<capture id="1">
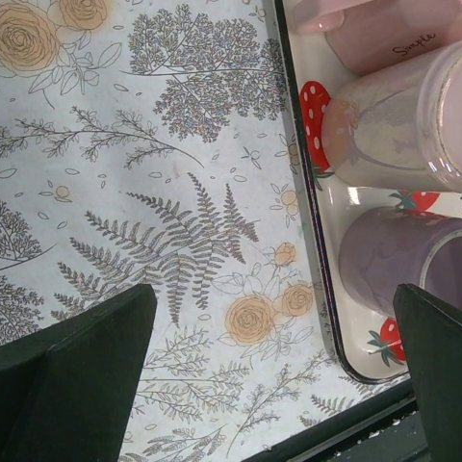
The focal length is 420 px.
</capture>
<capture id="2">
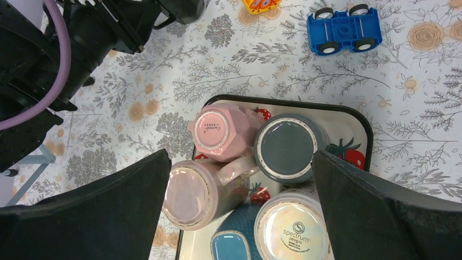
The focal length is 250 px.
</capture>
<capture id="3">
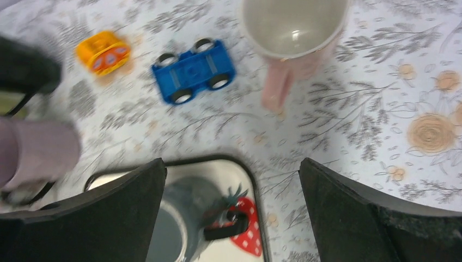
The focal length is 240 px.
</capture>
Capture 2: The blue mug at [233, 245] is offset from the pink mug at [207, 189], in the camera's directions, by 30 millimetres to the right, 63 millimetres down and 7 millimetres back.
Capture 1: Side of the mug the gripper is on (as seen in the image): left
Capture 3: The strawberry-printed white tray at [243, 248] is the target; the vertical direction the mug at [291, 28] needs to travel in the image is down.
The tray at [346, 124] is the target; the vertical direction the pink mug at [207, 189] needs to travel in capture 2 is up.
